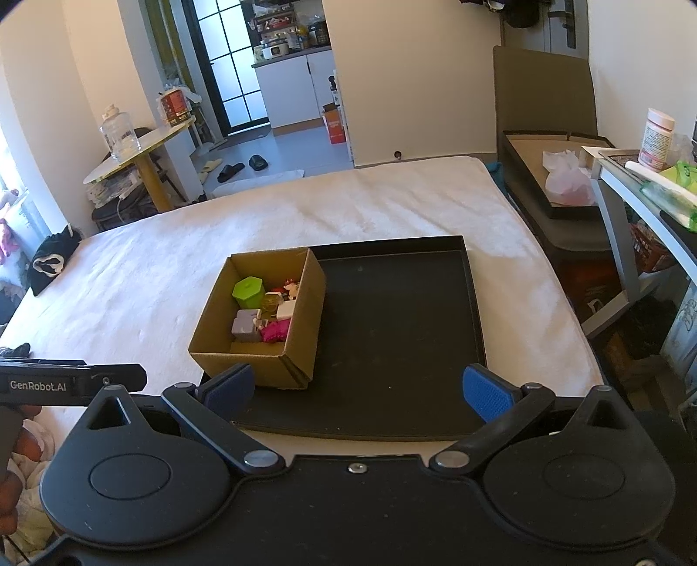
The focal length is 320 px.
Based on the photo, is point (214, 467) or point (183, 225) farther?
point (183, 225)

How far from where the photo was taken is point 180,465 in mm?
49

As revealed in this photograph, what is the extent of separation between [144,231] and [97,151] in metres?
1.248

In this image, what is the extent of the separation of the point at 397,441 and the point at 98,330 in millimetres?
729

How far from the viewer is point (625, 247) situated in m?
0.459

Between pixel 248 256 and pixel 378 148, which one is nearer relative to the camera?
pixel 248 256

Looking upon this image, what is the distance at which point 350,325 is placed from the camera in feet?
1.642

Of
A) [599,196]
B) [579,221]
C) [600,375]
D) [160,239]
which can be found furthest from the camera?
[160,239]

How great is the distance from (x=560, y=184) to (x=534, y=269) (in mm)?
279

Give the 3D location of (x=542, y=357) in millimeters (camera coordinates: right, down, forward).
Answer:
(256, 98, 394)

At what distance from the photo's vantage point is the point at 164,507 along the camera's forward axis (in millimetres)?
37

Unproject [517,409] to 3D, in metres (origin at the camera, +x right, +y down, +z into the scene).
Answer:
(0.041, 0.032, 0.073)

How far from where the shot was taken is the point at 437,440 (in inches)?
13.78

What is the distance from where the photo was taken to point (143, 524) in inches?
1.27

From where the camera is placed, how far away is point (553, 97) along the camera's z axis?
29.09 inches

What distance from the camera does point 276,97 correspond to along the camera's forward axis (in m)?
2.507

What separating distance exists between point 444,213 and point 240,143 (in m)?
2.882

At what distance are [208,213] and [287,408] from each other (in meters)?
0.705

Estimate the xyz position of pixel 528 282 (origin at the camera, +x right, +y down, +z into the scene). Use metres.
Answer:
(0.284, -0.007, 0.492)

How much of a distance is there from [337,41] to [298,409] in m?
1.658

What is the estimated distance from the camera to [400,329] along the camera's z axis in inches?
18.90

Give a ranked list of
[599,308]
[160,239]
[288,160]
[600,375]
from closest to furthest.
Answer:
[600,375] < [599,308] < [160,239] < [288,160]

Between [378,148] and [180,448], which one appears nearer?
[180,448]
